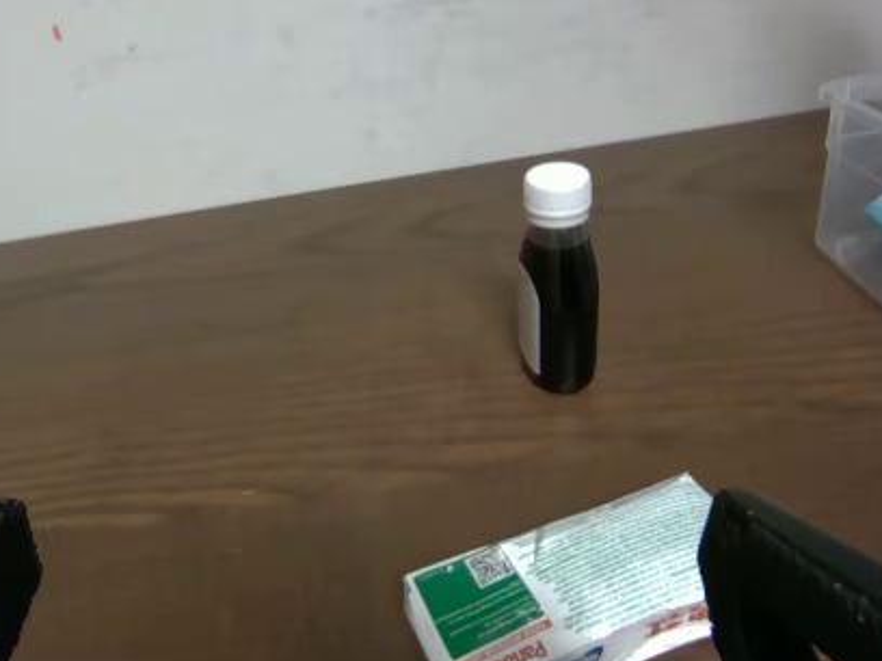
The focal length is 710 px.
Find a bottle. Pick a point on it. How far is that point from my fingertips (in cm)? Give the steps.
Where the fingertips would meet: at (343, 531), depth ≈ 9.5 cm
Bottle: at (558, 288), depth ≈ 32.9 cm
Forward = object depth − fingertip depth = 32.9 − 9.5 = 23.4 cm
Right of the fingertips ≈ 9.9 cm
Down from the fingertips ≈ -3.1 cm
Straight-line distance = √(forward² + right² + down²) = √(23.4² + 9.9² + (-3.1)²) = 25.6 cm
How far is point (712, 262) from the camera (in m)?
0.437
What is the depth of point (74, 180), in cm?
60.2
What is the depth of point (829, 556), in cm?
7.2
